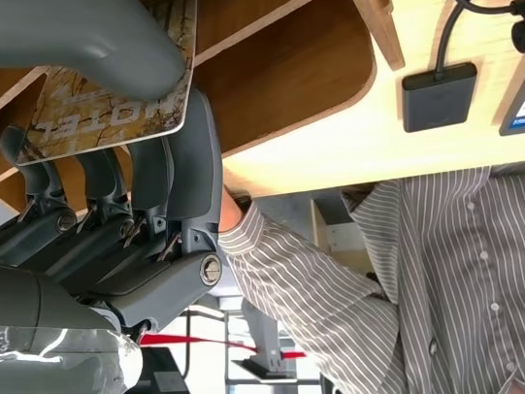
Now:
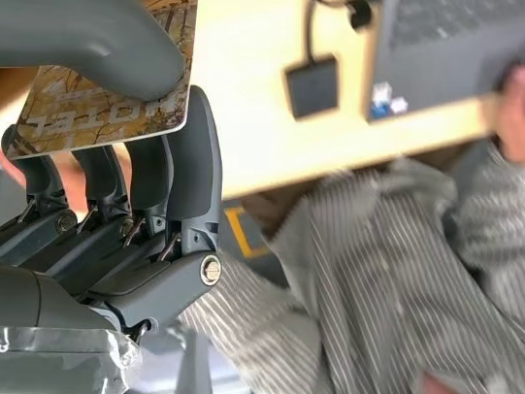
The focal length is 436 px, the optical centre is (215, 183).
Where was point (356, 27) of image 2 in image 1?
[516, 36]
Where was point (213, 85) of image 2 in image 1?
hidden
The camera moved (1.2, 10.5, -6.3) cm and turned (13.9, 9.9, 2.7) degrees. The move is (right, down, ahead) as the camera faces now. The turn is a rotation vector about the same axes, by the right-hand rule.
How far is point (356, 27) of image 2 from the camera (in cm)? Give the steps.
Match in image 1: (516, 36)
Lens distortion: small
Without the rotation = (516, 36) rotated by (-13.9, -9.9, -2.7) degrees = (401, 145)
Disparity in y = 145 - 27 = 118 px
Pixels from centre = 145 - 183 = -38 px
Depth = (focal length * move down - pixels from centre * move ahead) / disparity = (436 * 10.5 - (-38) * (-6.3)) / 118 = (4578 - 239.4) / 118 = 4338.6 / 118 = 36.8 cm
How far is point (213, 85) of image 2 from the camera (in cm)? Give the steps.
Match in image 1: hidden, so can't triangulate
Estimated depth ≈ 40.5 cm
